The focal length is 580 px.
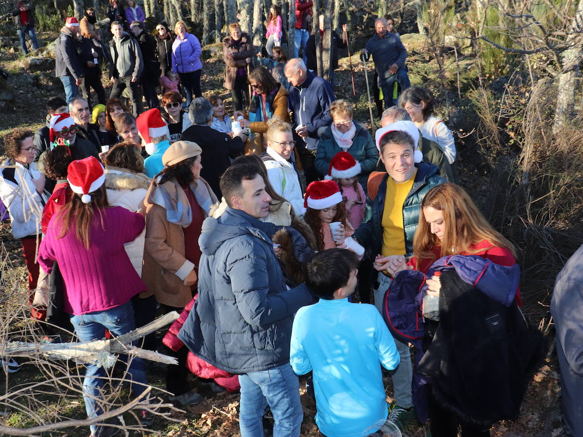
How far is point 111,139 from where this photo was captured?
7.31 metres

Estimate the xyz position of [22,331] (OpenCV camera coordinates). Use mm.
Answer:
(-1346, 565, 2892)

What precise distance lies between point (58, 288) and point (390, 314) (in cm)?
225

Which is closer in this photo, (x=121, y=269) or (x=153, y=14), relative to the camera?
(x=121, y=269)

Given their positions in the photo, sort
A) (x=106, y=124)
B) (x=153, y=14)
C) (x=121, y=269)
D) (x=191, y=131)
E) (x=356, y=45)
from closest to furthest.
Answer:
(x=121, y=269) → (x=191, y=131) → (x=106, y=124) → (x=356, y=45) → (x=153, y=14)

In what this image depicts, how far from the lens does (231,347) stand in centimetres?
328

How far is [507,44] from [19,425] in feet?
34.2

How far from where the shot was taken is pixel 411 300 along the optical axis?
10.6 feet

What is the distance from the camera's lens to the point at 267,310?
307 cm

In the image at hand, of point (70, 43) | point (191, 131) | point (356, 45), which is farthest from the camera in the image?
point (356, 45)

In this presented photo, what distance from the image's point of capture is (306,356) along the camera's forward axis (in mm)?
3038

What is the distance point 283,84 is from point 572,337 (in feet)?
23.3

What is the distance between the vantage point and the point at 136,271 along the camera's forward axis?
14.0 ft

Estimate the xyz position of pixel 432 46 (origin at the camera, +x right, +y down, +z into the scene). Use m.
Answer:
(2.36, -2.88, 9.72)

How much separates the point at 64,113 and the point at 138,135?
4.84ft

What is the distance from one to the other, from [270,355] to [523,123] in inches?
169

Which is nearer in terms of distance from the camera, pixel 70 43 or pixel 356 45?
pixel 70 43

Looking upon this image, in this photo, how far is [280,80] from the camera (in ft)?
30.5

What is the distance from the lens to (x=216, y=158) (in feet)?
18.6

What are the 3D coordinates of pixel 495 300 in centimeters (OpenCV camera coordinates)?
(100, 40, 287)

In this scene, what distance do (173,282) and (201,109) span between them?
1940 mm

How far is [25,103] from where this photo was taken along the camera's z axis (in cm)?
1430

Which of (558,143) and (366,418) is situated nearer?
(366,418)
